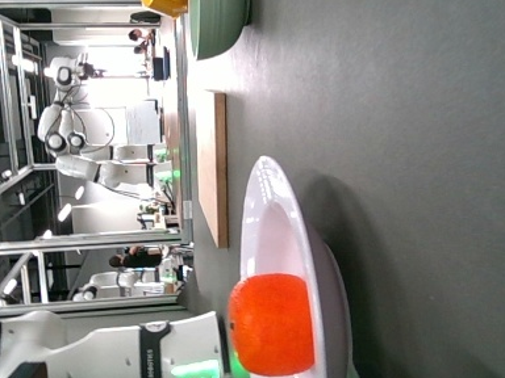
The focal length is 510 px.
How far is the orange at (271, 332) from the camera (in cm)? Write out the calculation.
Actual span ≈ 6.7 cm
Opposite edges: (265, 273), (277, 376)
Span in pixels = sqrt((277 - 265)^2 + (376 - 273)^2) = 104 px
Depth = focal length * actual span / span in pixels = 510 * 6.7 / 104 = 32.9 cm
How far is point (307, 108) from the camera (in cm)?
35.3
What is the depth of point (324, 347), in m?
0.23
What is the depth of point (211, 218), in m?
0.87
